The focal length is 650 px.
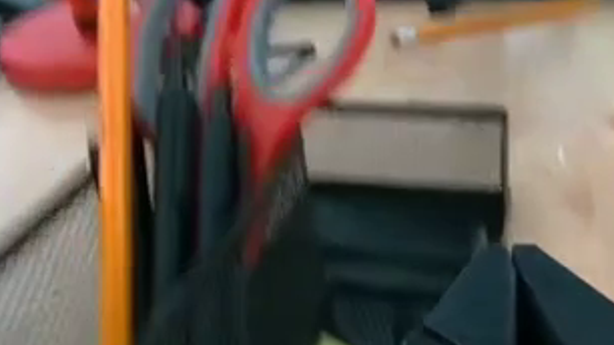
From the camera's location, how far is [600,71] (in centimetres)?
40.3

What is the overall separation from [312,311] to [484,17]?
358mm

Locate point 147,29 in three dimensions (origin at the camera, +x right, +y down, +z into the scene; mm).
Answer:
(-45, -42, 201)

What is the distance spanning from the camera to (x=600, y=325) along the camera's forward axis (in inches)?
2.75

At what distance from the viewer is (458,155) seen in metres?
0.293

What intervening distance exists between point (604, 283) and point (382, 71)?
244 millimetres

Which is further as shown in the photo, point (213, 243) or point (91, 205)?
point (91, 205)

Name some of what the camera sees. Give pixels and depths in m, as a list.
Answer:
- orange pencil [113,127]: 0.183 m

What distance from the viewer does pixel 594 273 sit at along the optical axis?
10.08 inches

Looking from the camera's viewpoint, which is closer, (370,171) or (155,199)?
(155,199)

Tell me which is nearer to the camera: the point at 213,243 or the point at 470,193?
the point at 213,243

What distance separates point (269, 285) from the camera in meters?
0.194

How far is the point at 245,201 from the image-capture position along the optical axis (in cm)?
17.9

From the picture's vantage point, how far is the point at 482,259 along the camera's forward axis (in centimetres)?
9.6

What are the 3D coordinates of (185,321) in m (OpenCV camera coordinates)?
(-0.026, 0.033, 0.153)

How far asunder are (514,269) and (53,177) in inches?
13.74

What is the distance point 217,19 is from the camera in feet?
0.646

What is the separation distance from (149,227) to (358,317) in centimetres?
8.3
